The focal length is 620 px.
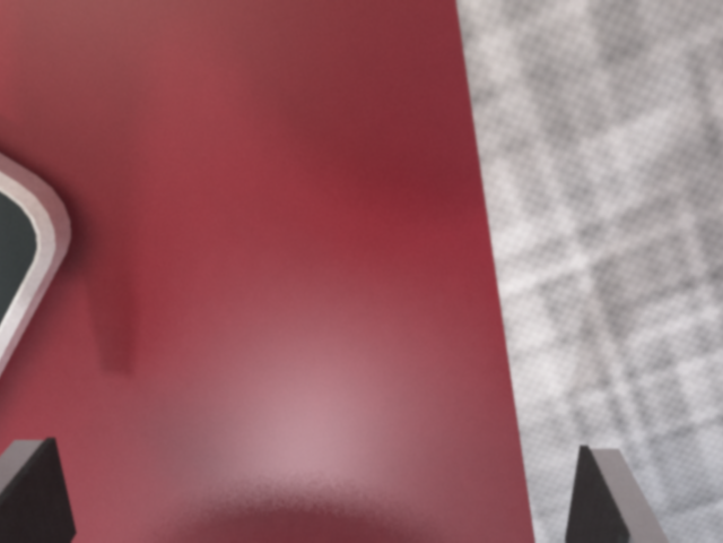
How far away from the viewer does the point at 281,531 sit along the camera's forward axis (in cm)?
13.0

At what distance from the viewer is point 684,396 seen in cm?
11.3

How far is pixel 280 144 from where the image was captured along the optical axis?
0.099 metres

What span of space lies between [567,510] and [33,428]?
0.107 m

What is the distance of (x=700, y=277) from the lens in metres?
0.104

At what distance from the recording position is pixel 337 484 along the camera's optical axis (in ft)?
0.409

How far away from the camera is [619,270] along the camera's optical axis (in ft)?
0.342

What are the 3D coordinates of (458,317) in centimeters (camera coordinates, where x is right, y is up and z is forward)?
(1.7, -0.8, 10.9)

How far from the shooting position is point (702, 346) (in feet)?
0.357

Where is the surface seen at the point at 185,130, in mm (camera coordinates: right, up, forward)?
(-28, 22, 100)

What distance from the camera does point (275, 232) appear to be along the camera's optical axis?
10.5cm

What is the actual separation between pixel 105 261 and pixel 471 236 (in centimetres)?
6.3

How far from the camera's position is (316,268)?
10.7cm

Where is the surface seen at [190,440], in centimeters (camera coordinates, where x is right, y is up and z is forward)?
(-3.3, -3.3, 12.3)

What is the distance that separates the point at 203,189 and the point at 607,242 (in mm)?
68
